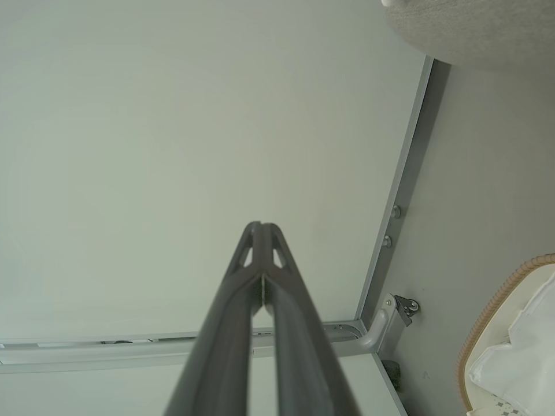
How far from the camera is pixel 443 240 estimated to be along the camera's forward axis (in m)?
0.697

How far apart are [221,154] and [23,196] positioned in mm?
478

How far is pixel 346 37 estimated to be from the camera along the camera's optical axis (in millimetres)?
575

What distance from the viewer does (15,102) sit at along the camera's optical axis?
0.518 metres

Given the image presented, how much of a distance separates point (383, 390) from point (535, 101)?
0.727 m

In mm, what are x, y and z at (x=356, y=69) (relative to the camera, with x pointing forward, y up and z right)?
(608, 292, 167)

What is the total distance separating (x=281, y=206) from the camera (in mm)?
736

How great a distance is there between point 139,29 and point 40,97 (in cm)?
25.1

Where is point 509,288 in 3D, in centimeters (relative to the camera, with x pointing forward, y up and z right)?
(37.5, -10.2, 29.4)

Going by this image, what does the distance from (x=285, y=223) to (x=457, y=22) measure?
0.574 metres

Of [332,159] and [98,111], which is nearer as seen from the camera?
[98,111]

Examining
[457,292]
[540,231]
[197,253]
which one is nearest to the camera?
[540,231]

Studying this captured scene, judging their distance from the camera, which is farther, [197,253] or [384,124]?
[197,253]

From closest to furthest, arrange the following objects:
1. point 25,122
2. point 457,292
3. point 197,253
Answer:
1. point 25,122
2. point 457,292
3. point 197,253

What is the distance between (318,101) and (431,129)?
0.308 metres

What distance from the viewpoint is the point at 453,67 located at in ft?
2.112

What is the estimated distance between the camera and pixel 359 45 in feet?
1.921

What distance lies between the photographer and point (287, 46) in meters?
0.565

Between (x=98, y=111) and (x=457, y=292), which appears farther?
(x=457, y=292)

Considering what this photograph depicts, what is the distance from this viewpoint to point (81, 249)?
0.693m

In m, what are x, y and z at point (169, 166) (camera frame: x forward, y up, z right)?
(0.639, 0.096, -0.252)

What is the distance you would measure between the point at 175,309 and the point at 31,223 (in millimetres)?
451

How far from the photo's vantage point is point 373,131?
0.679 metres
